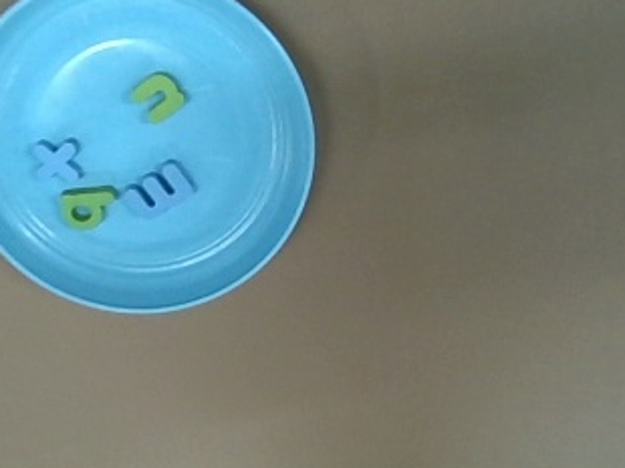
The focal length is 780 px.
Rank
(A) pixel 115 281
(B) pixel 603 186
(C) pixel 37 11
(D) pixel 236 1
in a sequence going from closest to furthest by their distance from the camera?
(C) pixel 37 11 → (D) pixel 236 1 → (A) pixel 115 281 → (B) pixel 603 186

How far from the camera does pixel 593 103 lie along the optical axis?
0.48 metres

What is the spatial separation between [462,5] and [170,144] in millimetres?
180

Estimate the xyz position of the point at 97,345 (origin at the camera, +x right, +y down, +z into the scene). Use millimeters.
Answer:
(-142, 74, 505)

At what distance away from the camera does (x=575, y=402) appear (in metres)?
0.58

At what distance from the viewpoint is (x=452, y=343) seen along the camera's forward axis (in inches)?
21.30

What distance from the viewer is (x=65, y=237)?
18.26 inches

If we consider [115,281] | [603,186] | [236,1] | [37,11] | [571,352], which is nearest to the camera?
[37,11]

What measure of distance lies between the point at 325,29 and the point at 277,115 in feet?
0.18

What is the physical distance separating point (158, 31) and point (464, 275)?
247 millimetres

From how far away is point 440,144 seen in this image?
0.48 m

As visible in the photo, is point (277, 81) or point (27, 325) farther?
point (27, 325)

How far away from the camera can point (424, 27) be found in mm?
450

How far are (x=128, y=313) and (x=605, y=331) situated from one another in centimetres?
32.5

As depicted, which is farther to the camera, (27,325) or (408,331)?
(408,331)

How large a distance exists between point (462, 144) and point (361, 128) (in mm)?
63

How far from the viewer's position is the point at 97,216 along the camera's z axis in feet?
1.50

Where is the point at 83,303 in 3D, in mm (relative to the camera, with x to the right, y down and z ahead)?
(-138, 42, 461)

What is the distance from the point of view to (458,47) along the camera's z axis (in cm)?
45.8

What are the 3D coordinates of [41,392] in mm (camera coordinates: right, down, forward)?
(-185, 108, 514)

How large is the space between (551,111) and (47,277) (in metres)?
0.32

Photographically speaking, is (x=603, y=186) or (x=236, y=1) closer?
(x=236, y=1)

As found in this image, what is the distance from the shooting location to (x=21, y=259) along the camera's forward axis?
44.9 centimetres
